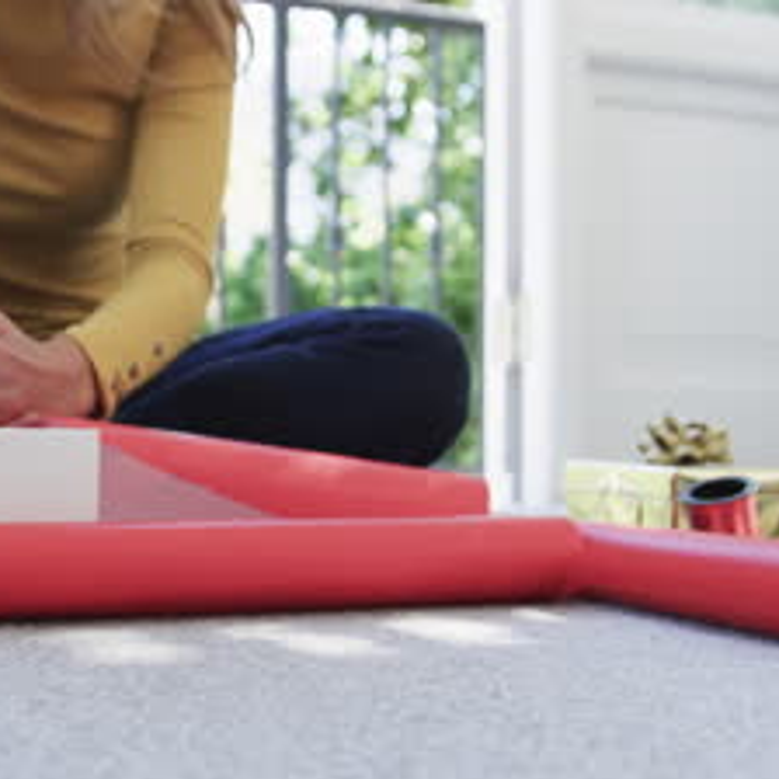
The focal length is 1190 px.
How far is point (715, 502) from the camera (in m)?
1.181
